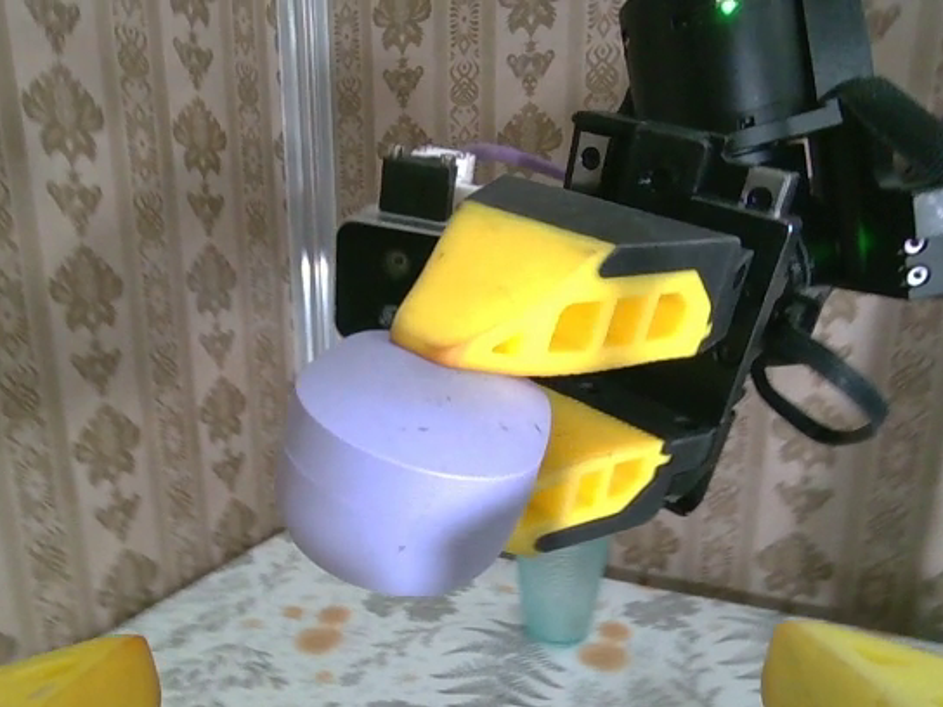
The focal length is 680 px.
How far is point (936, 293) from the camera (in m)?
0.204
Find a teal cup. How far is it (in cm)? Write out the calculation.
Location: (557, 581)
Endpoints: (521, 595), (598, 590)
Size in pixels = sqrt((598 - 521)**2 + (595 - 590)**2) = 77 px
Physical size ~ 6.5 cm
Depth = focal length * physical size / size in pixels = 680 * 6.5 / 77 = 57.4 cm
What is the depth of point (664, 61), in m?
0.214
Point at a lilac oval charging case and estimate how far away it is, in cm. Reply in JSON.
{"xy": [411, 458], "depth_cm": 9.1}
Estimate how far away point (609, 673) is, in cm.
52.9
